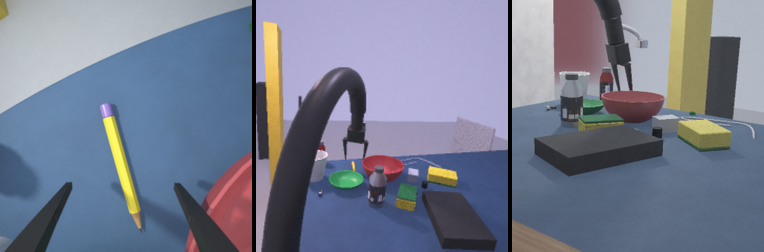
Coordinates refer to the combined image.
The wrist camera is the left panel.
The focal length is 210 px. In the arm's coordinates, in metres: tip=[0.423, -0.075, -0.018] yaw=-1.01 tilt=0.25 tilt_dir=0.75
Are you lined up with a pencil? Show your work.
Pencil: pixel (121, 163)
Going straight down, the gripper lands at: (124, 177)
Error right in the picture ≈ -0.002 m
Error up in the picture ≈ 0.012 m
Picture right, in the arm's axes = (cos(yaw), sin(yaw)) = (cos(-1.01), sin(-1.01)) = (0.532, -0.847)
Picture up, in the arm's axes = (-sin(yaw), cos(yaw)) = (0.847, 0.532)
Move = error right × picture right + error up × picture up = -0.002 × (0.532, -0.847) + 0.012 × (0.847, 0.532) = (0.009, 0.008) m
Goal = tip + move = (0.423, -0.075) + (0.009, 0.008) = (0.432, -0.067) m
Distance to move = √(0.009² + 0.008²) = 0.012 m
Lined up (within 0.02 m)? 0.012 < 0.02, so yes
